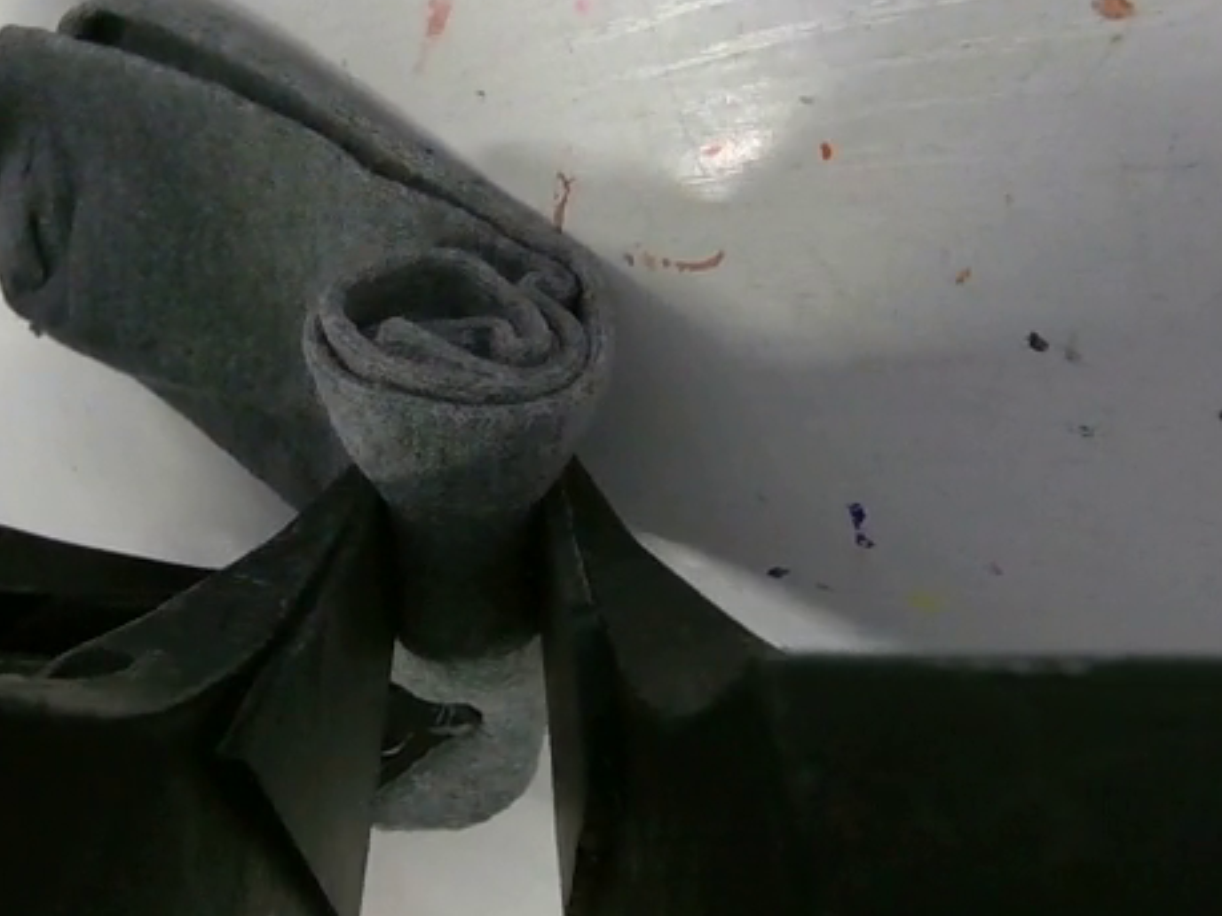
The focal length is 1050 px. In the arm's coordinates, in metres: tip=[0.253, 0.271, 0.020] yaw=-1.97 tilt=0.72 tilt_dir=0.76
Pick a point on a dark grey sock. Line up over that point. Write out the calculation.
Dark grey sock: pixel (195, 206)
Where the gripper would land: (516, 439)
Offset right in the image ≈ -0.049 m
Offset up in the image ≈ 0.029 m
Image right, in the arm's axes = (cos(yaw), sin(yaw)) = (cos(-1.97), sin(-1.97)) = (-0.389, -0.921)
Image up, in the arm's axes = (-sin(yaw), cos(yaw)) = (0.921, -0.389)
Move = offset right × image right + offset up × image up = -0.049 × (-0.389, -0.921) + 0.029 × (0.921, -0.389) = (0.046, 0.034) m
Goal = tip + move = (0.253, 0.271) + (0.046, 0.034) = (0.299, 0.305) m
Distance to move = √(0.046² + 0.034²) = 0.057 m
Lined up to begin with (within 0.02 m)? 0.057 ≥ 0.02, so no
